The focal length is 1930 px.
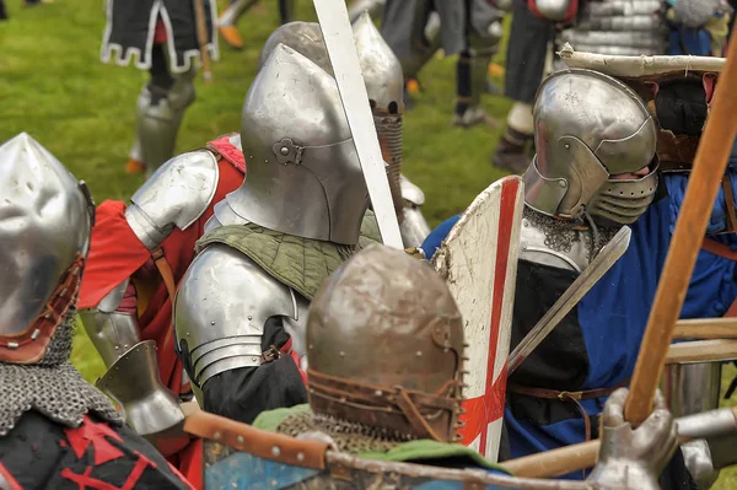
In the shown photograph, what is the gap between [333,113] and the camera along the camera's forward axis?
4.68 meters

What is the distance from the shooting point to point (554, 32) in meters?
11.4

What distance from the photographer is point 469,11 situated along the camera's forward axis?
41.8 ft

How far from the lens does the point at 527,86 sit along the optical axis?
11.8 metres

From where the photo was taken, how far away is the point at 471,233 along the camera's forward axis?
426cm

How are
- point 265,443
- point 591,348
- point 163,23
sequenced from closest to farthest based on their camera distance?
point 265,443
point 591,348
point 163,23

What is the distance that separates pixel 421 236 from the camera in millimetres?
6391

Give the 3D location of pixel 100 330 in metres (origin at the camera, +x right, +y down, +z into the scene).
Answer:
(-0.79, 0.25, 5.70)

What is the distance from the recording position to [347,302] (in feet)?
10.6

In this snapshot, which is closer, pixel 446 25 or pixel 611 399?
pixel 611 399

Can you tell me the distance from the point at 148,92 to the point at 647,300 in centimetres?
595

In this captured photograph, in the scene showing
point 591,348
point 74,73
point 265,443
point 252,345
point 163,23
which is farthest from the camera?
point 74,73

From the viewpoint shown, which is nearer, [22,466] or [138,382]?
[22,466]

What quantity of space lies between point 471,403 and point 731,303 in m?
1.99

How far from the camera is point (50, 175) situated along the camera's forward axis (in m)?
3.66

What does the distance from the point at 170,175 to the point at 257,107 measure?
2.71 ft

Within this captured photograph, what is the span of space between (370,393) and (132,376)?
222cm

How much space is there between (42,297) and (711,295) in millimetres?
2984

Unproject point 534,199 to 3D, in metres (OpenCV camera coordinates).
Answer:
(0.46, -0.12, 5.29)

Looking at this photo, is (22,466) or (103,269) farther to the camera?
(103,269)

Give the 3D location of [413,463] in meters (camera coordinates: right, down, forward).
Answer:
(0.07, 0.35, 3.06)

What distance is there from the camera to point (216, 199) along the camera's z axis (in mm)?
5463

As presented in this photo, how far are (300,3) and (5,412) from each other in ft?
49.4
